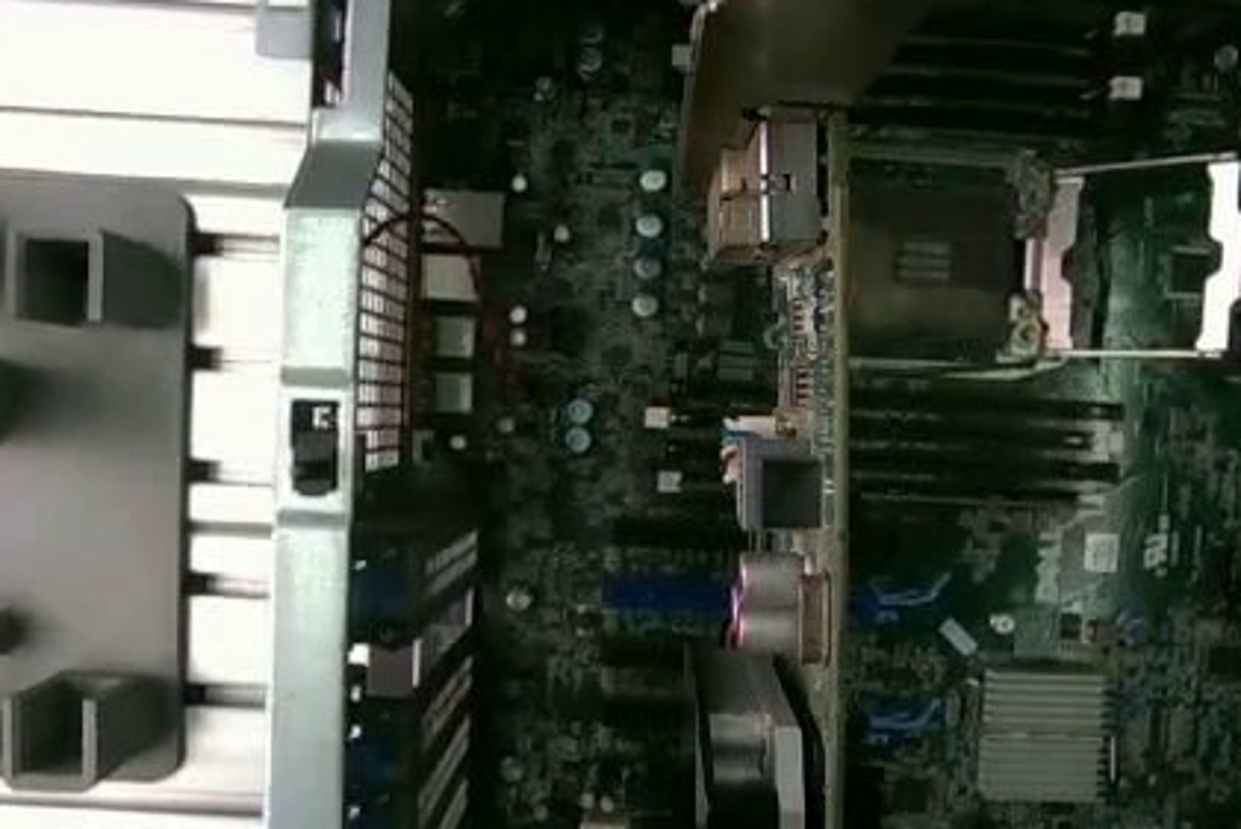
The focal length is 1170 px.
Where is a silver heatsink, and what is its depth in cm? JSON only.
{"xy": [1042, 736], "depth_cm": 39.4}
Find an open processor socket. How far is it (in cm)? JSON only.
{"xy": [1036, 264], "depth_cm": 38.2}
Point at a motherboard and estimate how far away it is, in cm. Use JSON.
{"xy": [1139, 514], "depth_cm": 39.5}
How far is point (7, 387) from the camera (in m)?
0.401
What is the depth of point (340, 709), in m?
0.243
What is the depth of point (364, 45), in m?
0.251
